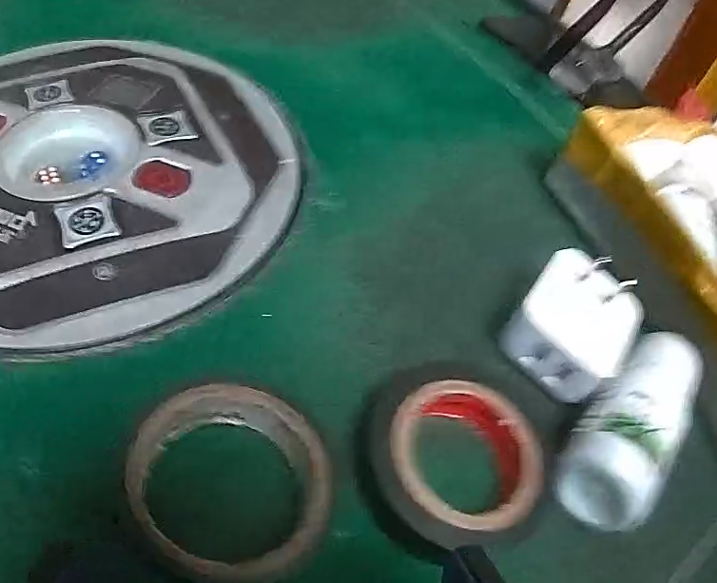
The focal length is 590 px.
Tell me: the brown tape roll at column 228, row 486 or the surface at column 373, row 71, which is nearer the camera?
the brown tape roll at column 228, row 486
Which of these two is further from the camera: the surface at column 15, row 329, the surface at column 593, row 174?
the surface at column 593, row 174
Give me the range from the camera to the surface at column 467, row 189. (in cm)
26.2 centimetres
What is the distance between the camera and the surface at column 418, row 266 (cm)?
22.2 centimetres
Give me the depth of the surface at column 551, row 386. (in cm)
19.9 centimetres
Where along the depth axis is the surface at column 223, row 165, counting from the camera (cm)?
22.7 centimetres
